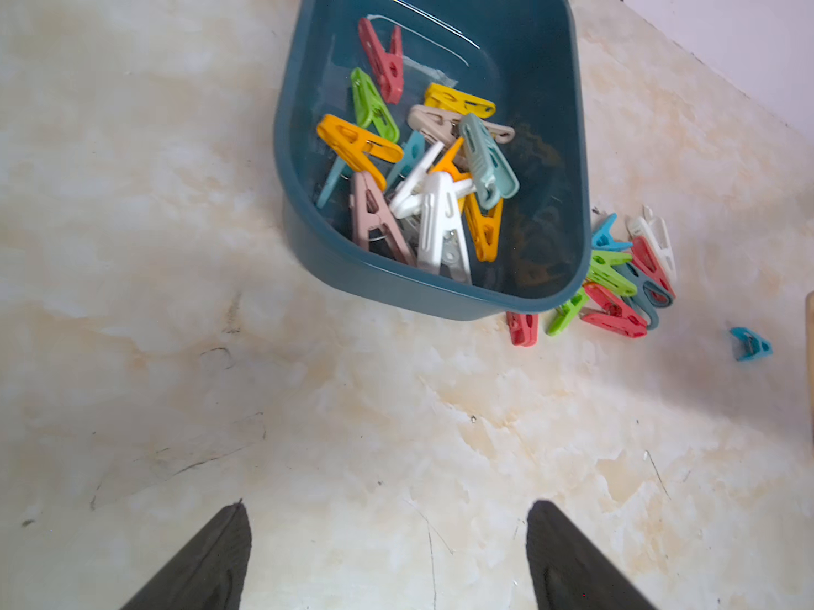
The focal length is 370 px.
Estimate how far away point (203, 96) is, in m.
0.204
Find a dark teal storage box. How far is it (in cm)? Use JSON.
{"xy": [502, 47], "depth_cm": 28.1}
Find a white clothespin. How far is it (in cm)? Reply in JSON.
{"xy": [443, 244], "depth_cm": 20.0}
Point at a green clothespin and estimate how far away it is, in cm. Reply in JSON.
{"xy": [561, 323], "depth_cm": 25.1}
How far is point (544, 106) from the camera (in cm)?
24.2
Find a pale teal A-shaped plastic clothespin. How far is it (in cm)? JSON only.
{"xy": [495, 178], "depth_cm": 23.3}
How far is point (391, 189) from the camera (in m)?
0.214
